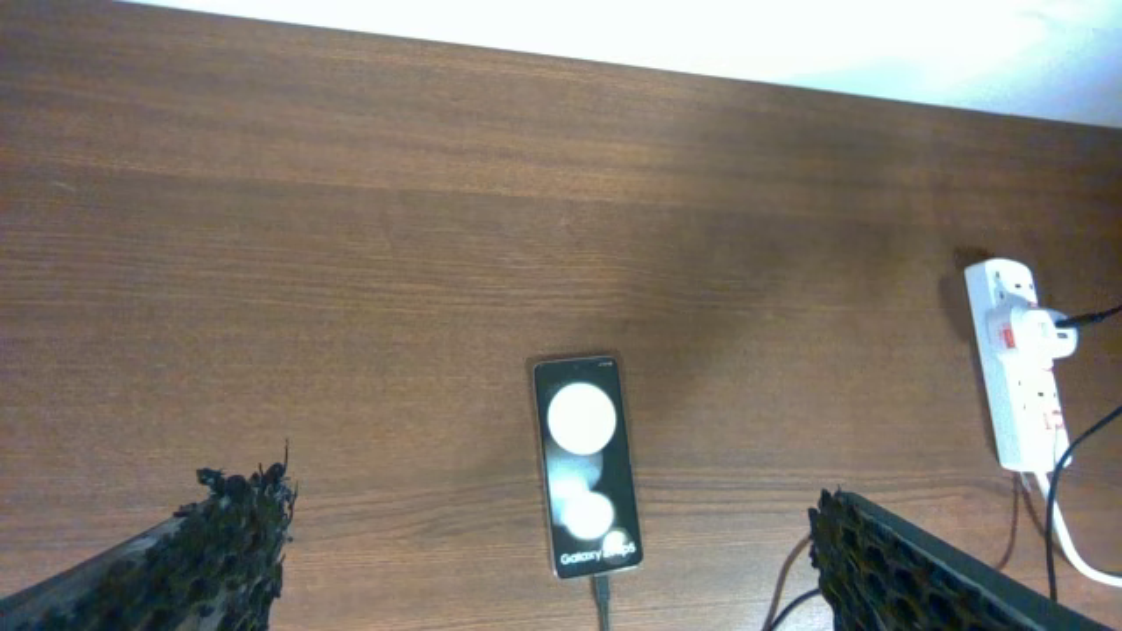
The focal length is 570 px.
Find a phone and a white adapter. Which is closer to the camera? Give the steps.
Phone: at (579, 391), depth: about 46.3 cm
White adapter: at (1022, 340), depth: about 51.8 cm
Compare the depths: 46.3 < 51.8
Closer: phone
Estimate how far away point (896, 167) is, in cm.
60.6
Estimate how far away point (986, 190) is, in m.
0.63
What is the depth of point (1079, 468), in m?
0.57
